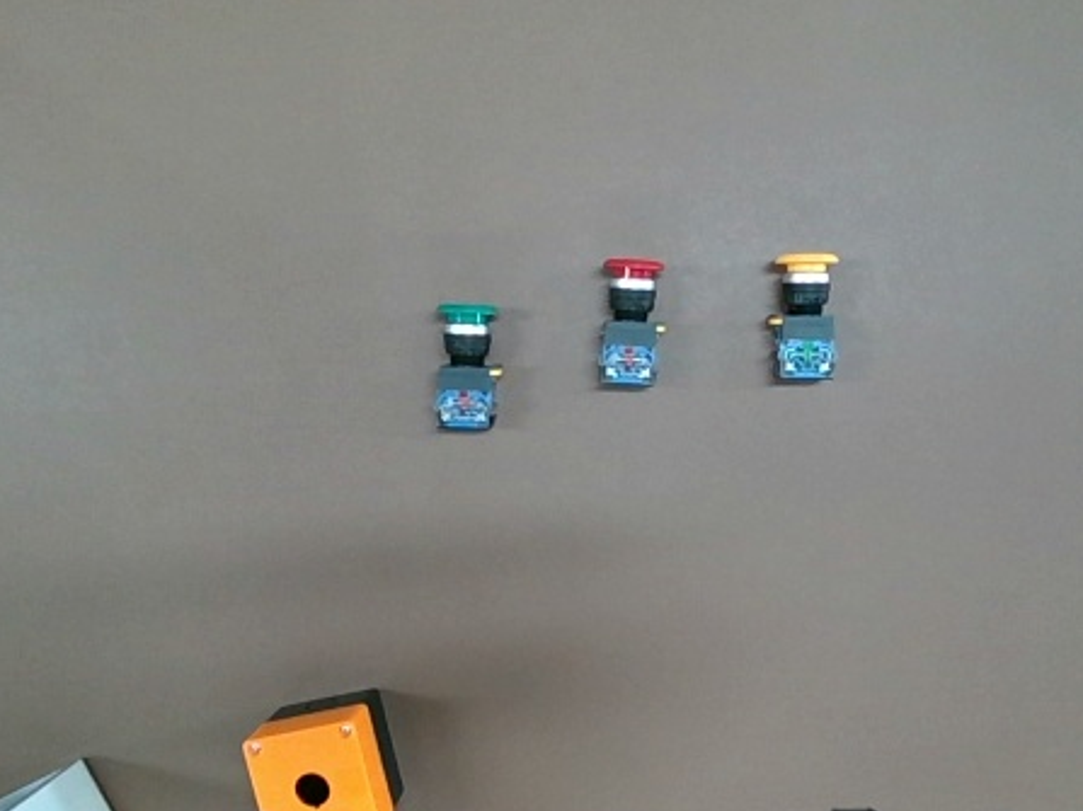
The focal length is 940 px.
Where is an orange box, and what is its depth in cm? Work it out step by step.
Pixel: (323, 768)
Edges: (254, 790), (393, 758)
Size in pixels = sqrt((393 - 254)^2 + (790 - 758)^2) = 143 px
Physical size: about 8.7 cm
Depth = focal length * physical size / size in pixels = 940 * 8.7 / 143 = 57.2 cm
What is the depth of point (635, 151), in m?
0.596
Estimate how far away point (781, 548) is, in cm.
62.7
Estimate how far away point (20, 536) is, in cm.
62.9
